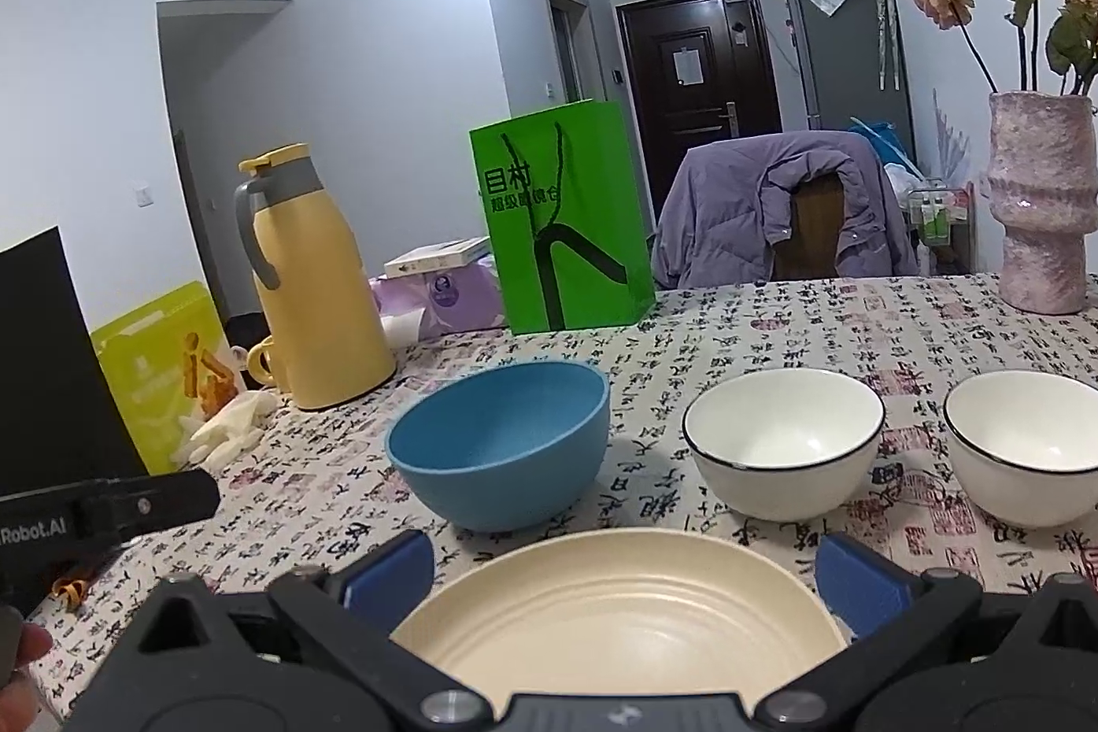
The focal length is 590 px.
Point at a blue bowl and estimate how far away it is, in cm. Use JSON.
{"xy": [456, 449], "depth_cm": 42.3}
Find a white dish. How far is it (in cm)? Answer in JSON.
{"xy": [784, 445], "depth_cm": 37.3}
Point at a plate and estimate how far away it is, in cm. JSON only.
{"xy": [614, 612], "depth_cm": 27.2}
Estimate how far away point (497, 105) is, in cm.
274.1
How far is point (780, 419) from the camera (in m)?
0.376
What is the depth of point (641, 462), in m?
0.425
